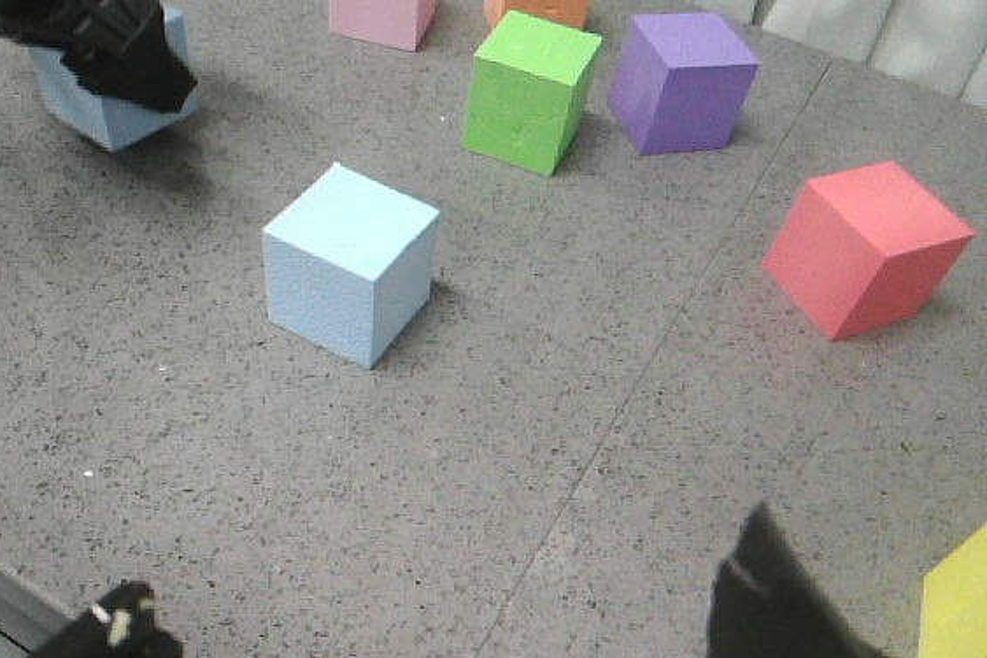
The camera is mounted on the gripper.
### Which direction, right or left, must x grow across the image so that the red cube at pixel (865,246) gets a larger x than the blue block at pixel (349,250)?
right

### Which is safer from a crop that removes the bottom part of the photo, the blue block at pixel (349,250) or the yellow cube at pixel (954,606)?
the blue block

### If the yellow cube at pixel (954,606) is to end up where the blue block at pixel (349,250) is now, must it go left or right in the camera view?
left

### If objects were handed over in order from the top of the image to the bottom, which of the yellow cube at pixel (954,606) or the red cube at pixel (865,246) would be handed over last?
the yellow cube

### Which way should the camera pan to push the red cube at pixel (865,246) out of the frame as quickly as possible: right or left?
left

